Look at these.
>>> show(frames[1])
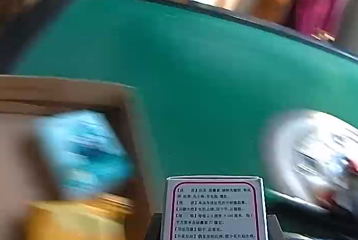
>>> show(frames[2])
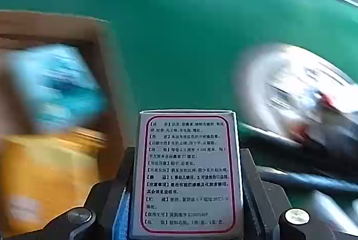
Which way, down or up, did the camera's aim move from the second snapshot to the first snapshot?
Up.
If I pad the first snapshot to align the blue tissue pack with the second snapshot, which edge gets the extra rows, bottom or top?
Bottom.
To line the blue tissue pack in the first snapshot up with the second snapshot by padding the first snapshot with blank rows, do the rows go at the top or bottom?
Bottom.
